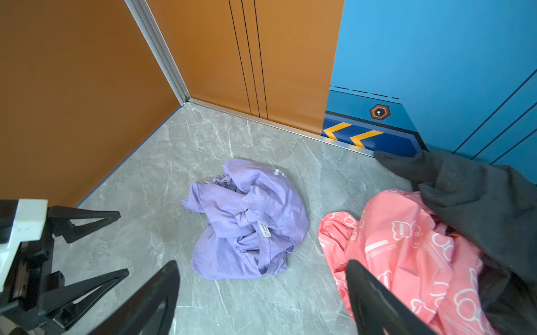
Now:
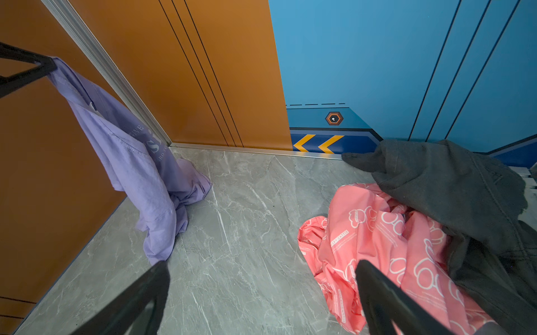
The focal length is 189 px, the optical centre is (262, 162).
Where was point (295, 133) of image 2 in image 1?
[330, 118]
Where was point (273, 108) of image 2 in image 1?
[314, 86]
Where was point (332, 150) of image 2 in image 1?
[364, 144]
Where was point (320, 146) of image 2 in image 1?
[352, 138]
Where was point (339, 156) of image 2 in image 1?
[371, 152]
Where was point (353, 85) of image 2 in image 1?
[417, 81]
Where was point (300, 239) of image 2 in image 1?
[321, 230]
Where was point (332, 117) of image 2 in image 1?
[378, 110]
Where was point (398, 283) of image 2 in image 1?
[437, 306]
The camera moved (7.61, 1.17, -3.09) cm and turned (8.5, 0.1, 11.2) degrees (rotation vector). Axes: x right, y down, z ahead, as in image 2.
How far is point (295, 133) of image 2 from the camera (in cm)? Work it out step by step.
In image 1: (330, 118)
Lens distortion: small
Without the rotation = (330, 118) rotated by (-8.5, -0.1, -11.2) degrees = (321, 135)
Disparity in x = 321 - 295 = 26 px
Pixels from centre = 321 - 262 = 59 px
Depth = (focal length * move right - pixels from centre * move ahead) / disparity = (189 * 7.61 - 59 * (-3.09)) / 26 = (1438.29 - (-182.31)) / 26 = 1620.6 / 26 = 62.3 cm
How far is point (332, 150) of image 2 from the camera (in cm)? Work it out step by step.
In image 1: (364, 144)
Lens distortion: small
Without the rotation = (364, 144) rotated by (-8.5, -0.1, -11.2) degrees = (360, 153)
Disparity in x = 360 - 332 = 28 px
Pixels from centre = 360 - 262 = 98 px
Depth = (focal length * move right - pixels from centre * move ahead) / disparity = (189 * 7.61 - 98 * (-3.09)) / 28 = (1438.29 - (-302.82)) / 28 = 1741.11 / 28 = 62.2 cm
